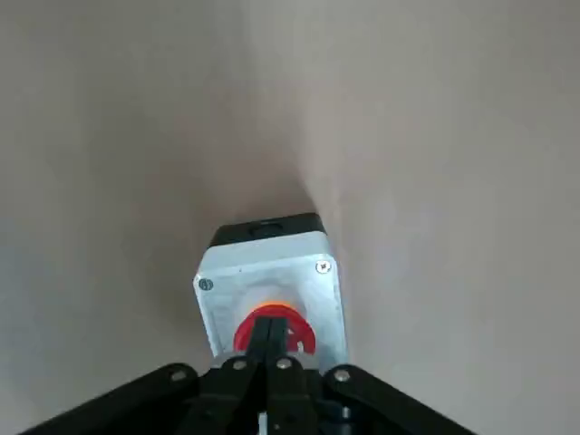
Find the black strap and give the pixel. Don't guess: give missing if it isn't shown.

missing

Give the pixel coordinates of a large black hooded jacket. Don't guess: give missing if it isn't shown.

missing

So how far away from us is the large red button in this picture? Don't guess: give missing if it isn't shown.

0.161 m

